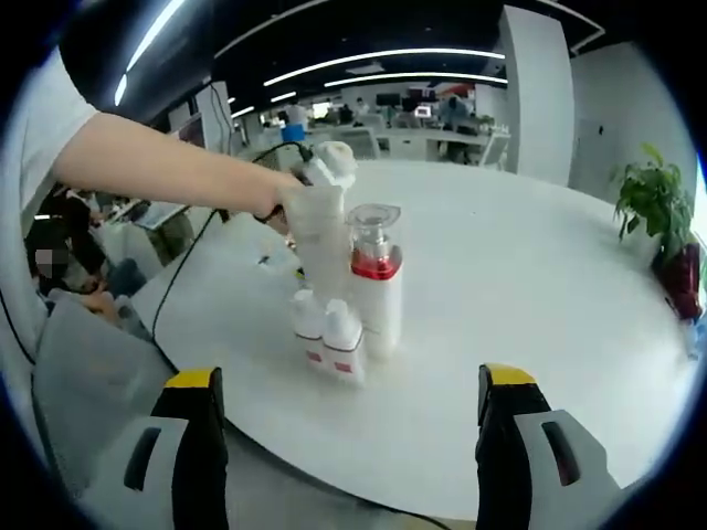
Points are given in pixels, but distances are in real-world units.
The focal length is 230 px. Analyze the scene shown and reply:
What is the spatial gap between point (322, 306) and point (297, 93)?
5.656 m

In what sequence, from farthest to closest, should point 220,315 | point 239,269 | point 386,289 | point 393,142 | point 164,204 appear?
point 393,142 → point 164,204 → point 239,269 → point 220,315 → point 386,289

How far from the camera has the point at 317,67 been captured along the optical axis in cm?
364.5

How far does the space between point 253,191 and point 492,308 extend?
0.350m

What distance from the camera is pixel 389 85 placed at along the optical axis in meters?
3.743

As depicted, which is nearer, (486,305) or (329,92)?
(486,305)

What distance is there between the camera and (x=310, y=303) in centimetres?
17.7

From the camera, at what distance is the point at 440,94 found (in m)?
3.552

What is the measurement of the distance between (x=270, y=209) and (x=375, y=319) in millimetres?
190

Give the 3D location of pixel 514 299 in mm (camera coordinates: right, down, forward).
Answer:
(245, 49, 284)

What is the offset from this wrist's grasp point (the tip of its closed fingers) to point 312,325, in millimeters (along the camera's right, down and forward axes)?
(-41, -9, 53)

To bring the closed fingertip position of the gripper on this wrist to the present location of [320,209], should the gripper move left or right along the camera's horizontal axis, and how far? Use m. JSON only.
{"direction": "left", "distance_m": 0.035}

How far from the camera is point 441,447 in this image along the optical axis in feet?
0.513

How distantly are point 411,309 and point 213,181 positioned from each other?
11.72 inches

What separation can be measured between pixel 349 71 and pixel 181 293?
533.2 cm

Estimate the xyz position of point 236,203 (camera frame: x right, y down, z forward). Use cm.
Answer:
(-13.8, -7.8, 25.7)

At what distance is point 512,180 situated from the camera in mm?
755

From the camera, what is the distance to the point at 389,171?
0.902 m

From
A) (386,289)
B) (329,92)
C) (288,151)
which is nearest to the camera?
(386,289)

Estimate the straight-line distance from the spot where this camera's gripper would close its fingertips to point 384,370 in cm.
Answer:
12.8

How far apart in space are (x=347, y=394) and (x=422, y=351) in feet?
0.323

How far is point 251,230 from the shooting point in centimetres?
59.3

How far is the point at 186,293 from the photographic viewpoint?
1.316ft

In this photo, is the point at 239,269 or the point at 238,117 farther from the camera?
the point at 238,117

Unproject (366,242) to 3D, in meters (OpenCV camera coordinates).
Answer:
(0.013, -0.019, 0.181)

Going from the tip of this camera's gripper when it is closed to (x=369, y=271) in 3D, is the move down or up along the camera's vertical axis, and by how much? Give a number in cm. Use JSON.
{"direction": "up", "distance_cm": 5.2}

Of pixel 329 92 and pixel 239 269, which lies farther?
pixel 329 92
